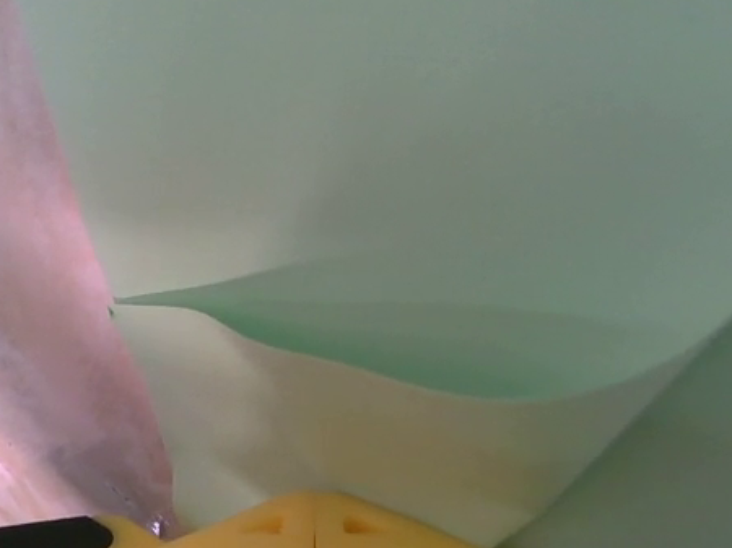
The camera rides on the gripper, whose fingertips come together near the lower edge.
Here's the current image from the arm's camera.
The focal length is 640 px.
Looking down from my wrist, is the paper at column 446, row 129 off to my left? No
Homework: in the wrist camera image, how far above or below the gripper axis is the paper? Up: 6.0 cm
